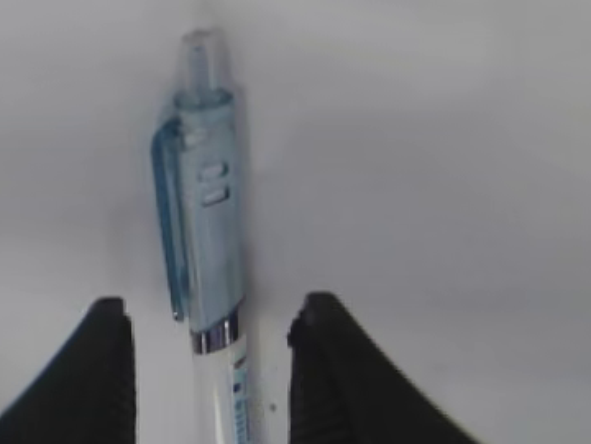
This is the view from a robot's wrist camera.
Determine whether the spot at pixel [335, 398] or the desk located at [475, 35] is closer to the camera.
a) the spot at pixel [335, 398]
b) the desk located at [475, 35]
a

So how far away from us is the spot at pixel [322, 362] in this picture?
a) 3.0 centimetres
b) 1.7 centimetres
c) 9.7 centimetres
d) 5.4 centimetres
c

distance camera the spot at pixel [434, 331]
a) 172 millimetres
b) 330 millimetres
a

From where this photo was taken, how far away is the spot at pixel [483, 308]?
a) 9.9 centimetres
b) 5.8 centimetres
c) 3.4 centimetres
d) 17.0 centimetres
d

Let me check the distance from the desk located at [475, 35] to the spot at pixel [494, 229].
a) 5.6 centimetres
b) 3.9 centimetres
b

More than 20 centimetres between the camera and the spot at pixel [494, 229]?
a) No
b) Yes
a

